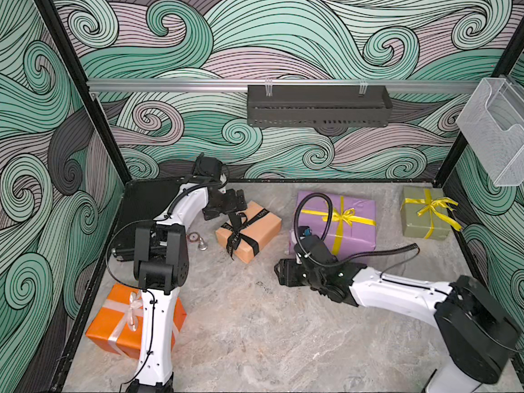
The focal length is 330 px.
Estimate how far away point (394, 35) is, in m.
0.880
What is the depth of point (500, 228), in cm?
96.5
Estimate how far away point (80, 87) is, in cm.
95.9
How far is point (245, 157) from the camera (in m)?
1.196
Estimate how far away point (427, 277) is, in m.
0.989
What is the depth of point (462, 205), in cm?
114.8
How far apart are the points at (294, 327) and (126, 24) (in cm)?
91.3
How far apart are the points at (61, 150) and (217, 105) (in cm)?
46.3
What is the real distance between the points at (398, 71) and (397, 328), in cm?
72.7
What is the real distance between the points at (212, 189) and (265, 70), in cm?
40.6
